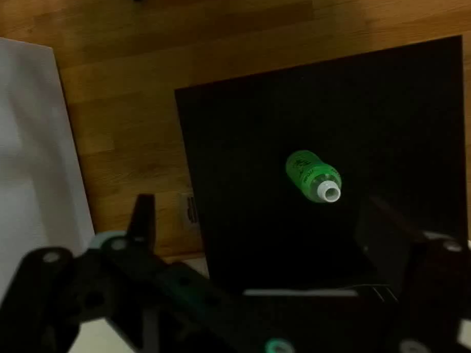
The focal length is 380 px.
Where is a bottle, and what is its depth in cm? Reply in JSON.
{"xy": [306, 172], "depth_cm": 62.9}
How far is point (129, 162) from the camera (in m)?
1.27
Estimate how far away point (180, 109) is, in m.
0.76
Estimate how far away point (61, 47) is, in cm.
120.0
